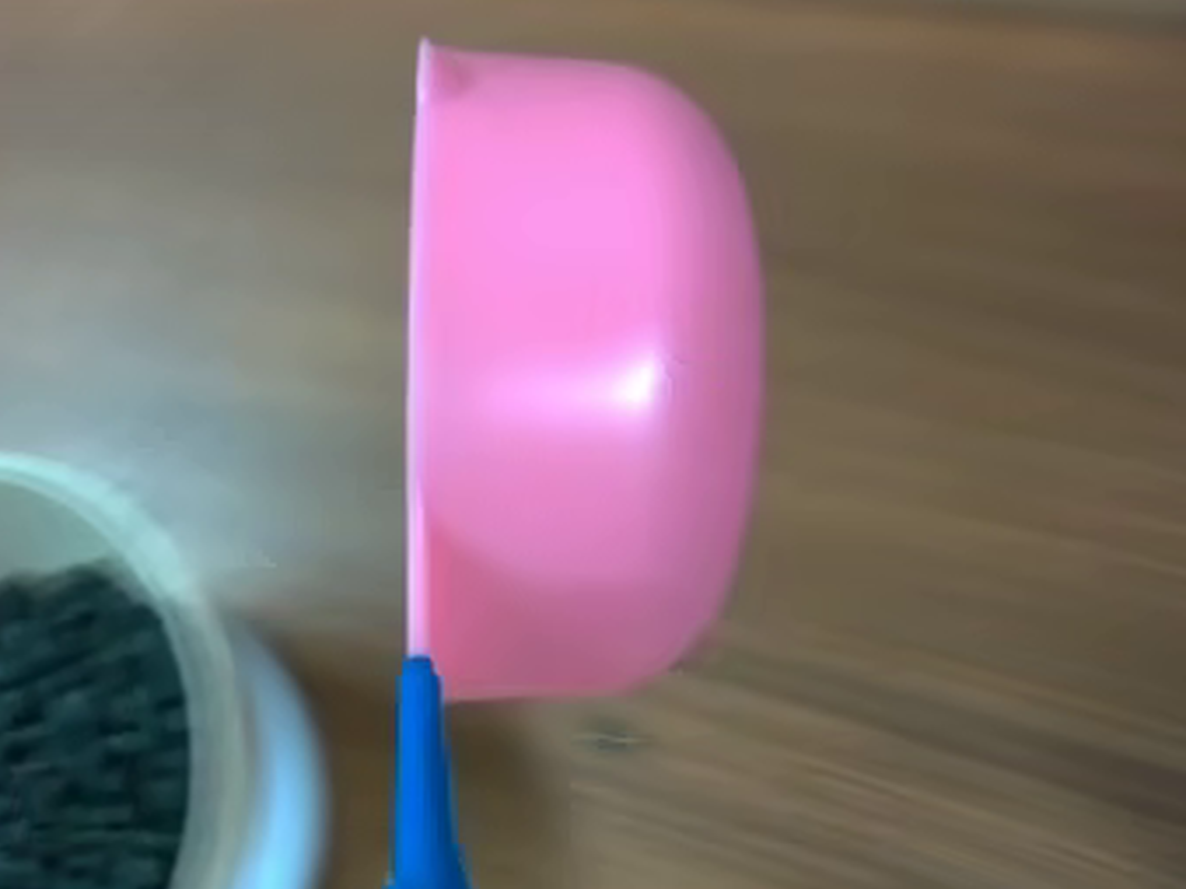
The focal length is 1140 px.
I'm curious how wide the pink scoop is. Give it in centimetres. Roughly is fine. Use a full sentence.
In reality, the pink scoop is 4 cm wide.

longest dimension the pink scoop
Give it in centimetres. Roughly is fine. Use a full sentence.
Lengthwise, the pink scoop comes in at around 7 cm.

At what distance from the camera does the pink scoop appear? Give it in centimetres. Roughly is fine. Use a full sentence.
Relative to the camera, the pink scoop sits at a depth of 12 cm.

